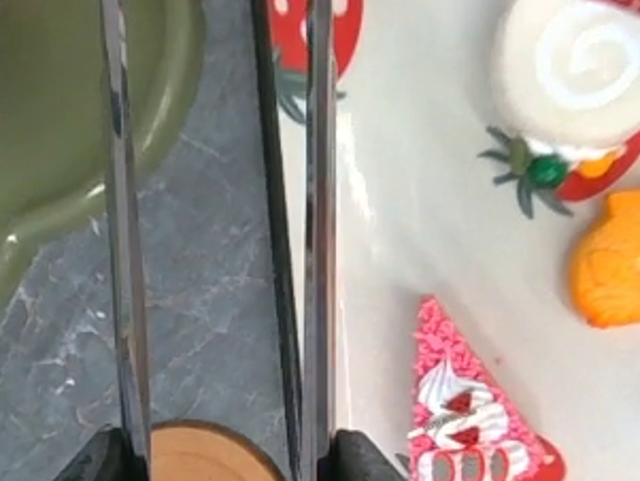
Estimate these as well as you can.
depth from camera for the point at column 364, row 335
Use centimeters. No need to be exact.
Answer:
36 cm
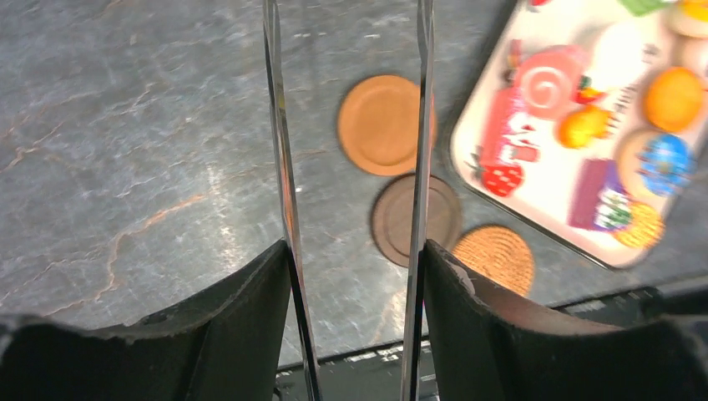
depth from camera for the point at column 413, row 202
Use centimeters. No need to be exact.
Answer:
33 cm
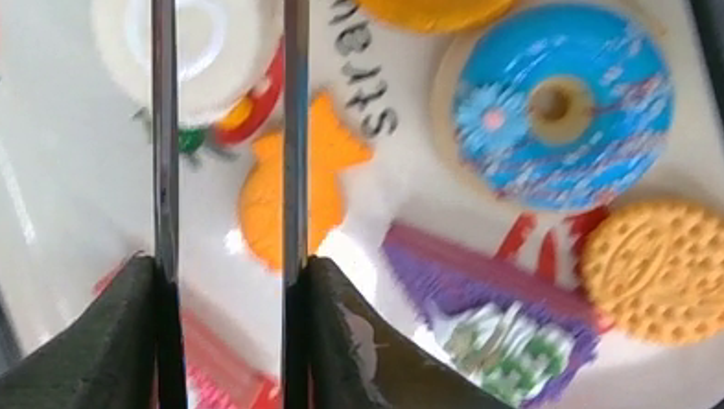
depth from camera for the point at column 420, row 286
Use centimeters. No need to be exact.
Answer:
26 cm
